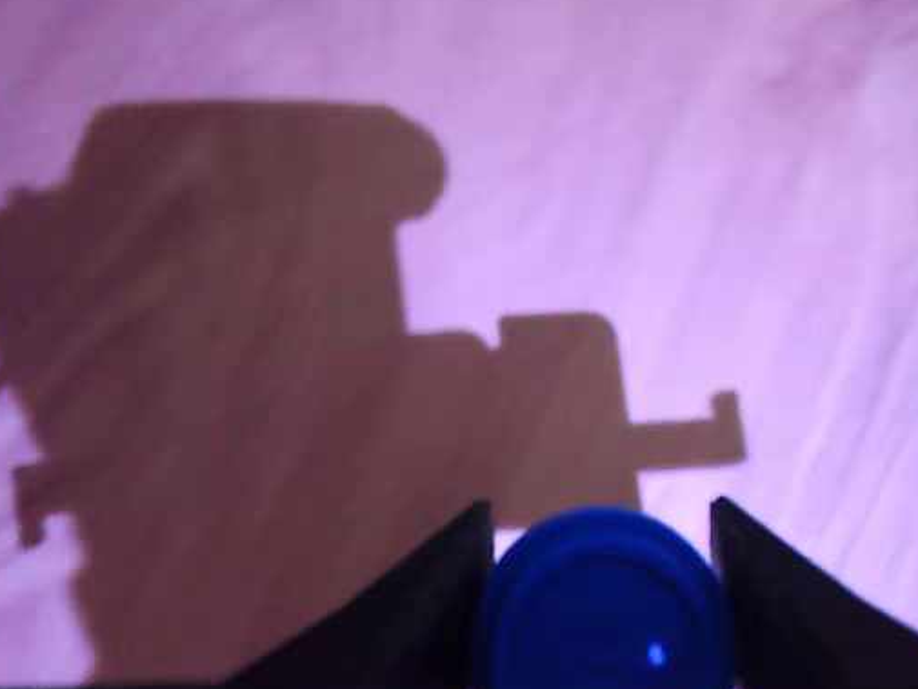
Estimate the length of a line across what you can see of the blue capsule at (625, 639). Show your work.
Real size ≈ 3.2 cm
Edge pixels: (473, 639), (731, 639)
Apparent size = 731 - 473 = 258 px
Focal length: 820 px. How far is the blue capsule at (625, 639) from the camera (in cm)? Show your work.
Depth = focal length * real size / apparent size = 820 * 3.2 / 258 = 10.2 cm
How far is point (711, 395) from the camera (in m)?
0.224
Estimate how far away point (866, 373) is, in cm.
23.0
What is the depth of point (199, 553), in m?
0.204
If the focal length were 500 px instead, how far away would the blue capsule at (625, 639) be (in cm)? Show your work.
Depth = focal length * real size / apparent size = 500 * 3.2 / 258 = 6.2 cm
